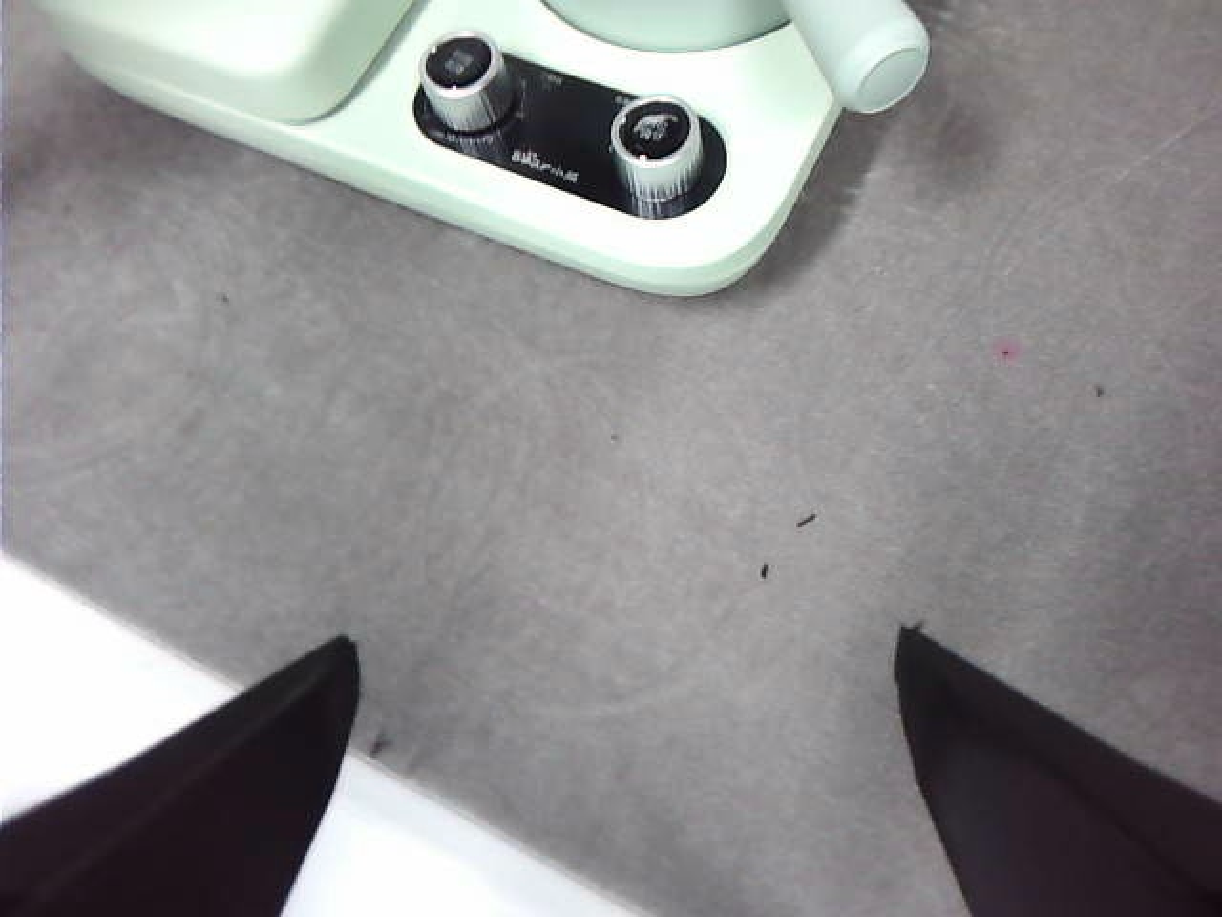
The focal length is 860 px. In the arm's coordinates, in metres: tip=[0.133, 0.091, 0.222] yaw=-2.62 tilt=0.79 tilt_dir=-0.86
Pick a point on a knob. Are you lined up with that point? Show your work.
Knob: pixel (464, 75)
Going straight down, the gripper lands at: (731, 760)
Gap right in the image ≈ -0.088 m
Gap up in the image ≈ 0.247 m
Image right, in the arm's axes = (cos(yaw), sin(yaw)) = (cos(-2.62), sin(-2.62)) = (-0.867, -0.498)
Image up, in the arm's axes = (-sin(yaw), cos(yaw)) = (0.498, -0.867)
Move = gap right × image right + gap up × image up = -0.088 × (-0.867, -0.498) + 0.247 × (0.498, -0.867) = (0.199, -0.170) m
Goal = tip + move = (0.133, 0.091) + (0.199, -0.170) = (0.332, -0.079) m
Distance to move = √(0.199² + (-0.170)²) = 0.262 m
Lined up (within 0.02 m)? 0.262 ≥ 0.02, so no
